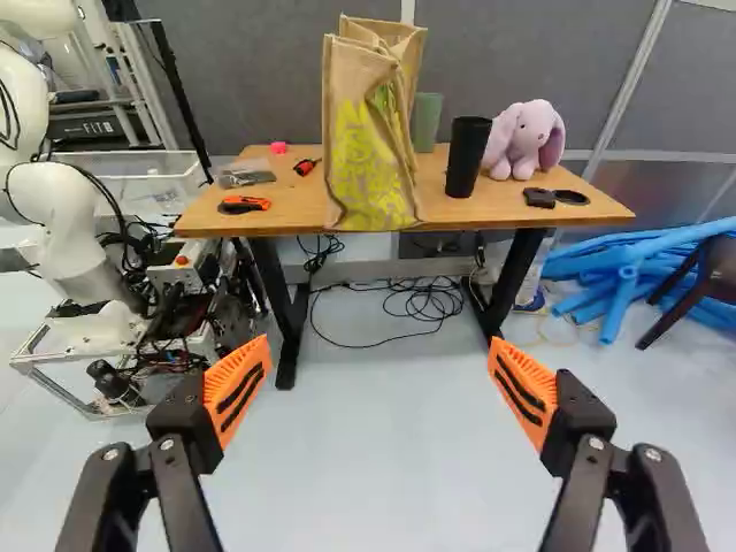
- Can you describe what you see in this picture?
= A wooden-topped table with black legs holds a tan and yellow bag, a black tumbler, a purple plush toy and some small items, with a white robot arm on the left, blue tubes on the right and an open gripper with orange fingertips in front.
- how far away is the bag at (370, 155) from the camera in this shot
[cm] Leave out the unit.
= 48
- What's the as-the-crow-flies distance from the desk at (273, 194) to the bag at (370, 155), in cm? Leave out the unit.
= 32
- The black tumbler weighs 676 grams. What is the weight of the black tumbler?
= The black tumbler weighs 676 grams.
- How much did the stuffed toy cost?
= I can't tell the toy's price from this photo.
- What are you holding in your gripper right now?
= Nothing, it's empty.
